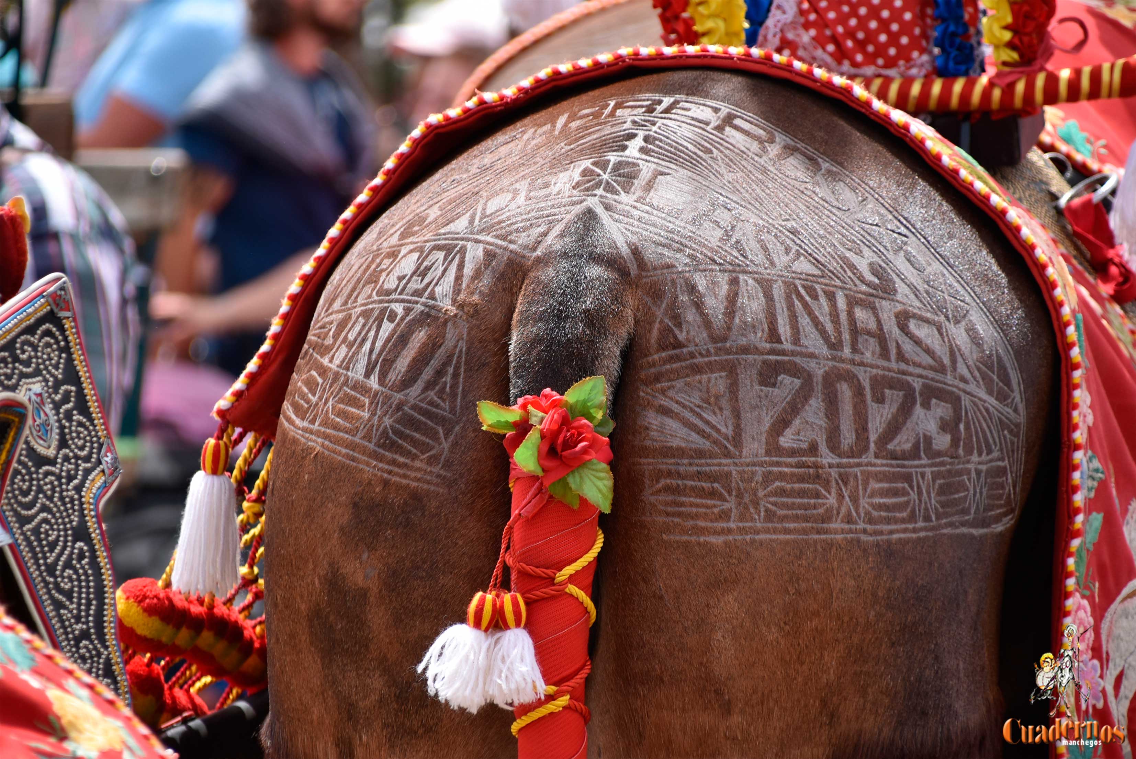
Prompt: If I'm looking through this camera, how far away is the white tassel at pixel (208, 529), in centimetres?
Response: Its depth is about 133.6 cm.

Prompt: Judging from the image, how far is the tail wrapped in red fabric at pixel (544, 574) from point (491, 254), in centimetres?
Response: About 22.7 cm, straight-line.

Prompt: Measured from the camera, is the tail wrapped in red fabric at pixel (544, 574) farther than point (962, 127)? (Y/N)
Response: N

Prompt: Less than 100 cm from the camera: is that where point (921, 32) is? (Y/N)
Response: N

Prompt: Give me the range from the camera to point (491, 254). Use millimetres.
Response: I'd say 1203 mm.

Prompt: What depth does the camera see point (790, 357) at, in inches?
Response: It's about 45.8 in away.

